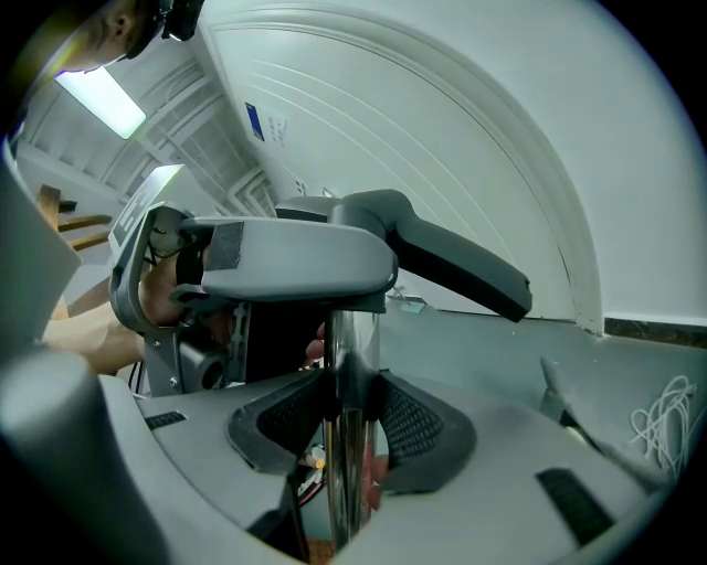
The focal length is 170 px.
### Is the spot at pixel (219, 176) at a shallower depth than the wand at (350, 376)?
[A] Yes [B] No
B

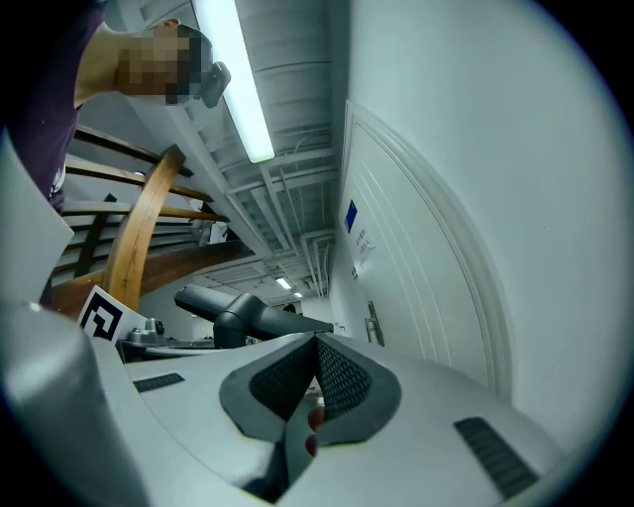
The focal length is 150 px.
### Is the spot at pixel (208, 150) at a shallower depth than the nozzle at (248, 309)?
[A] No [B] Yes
A

